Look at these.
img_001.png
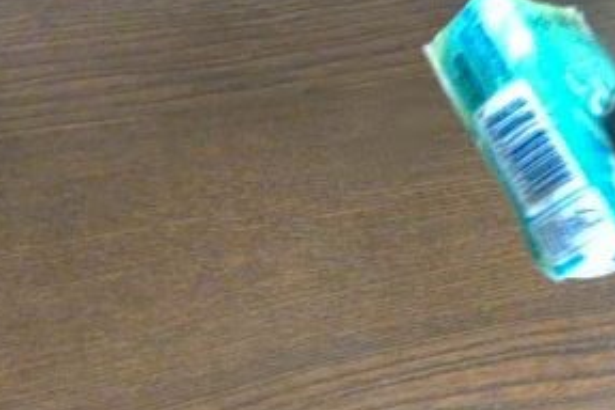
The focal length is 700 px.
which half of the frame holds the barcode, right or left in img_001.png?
right

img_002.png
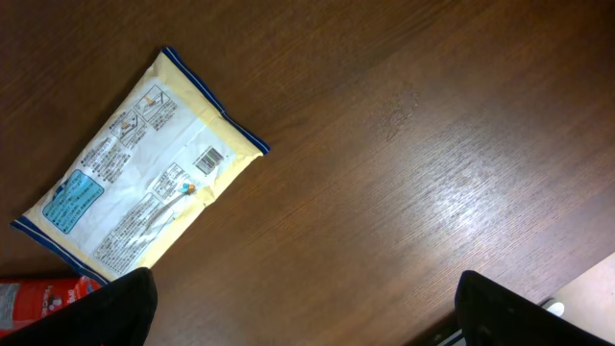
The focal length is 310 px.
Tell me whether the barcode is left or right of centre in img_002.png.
left

